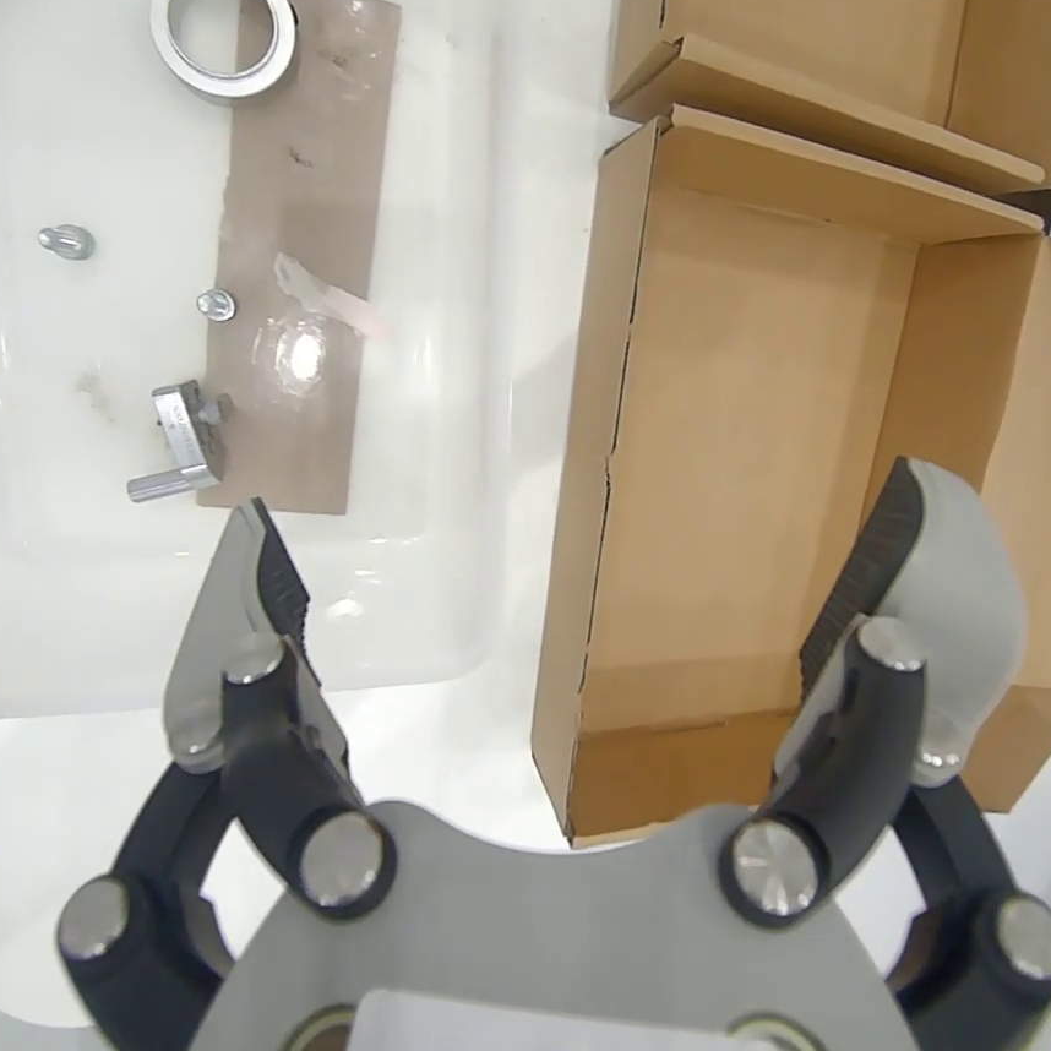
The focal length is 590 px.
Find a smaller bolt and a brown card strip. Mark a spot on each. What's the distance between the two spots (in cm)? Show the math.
Smaller bolt: at (218, 305), depth ~ 22.5 cm
Brown card strip: at (305, 170), depth ~ 23.4 cm
Difference across the image ~ 6.4 cm
Depth difference = 23.4 - 22.5 = 0.9 cm
Distance = sqrt(difference across the image**2 + depth difference**2) = sqrt(6.4**2 + 0.9**2) = 6.5 cm
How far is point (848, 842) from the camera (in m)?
0.062
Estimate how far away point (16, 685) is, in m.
0.238
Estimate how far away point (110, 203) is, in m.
0.214
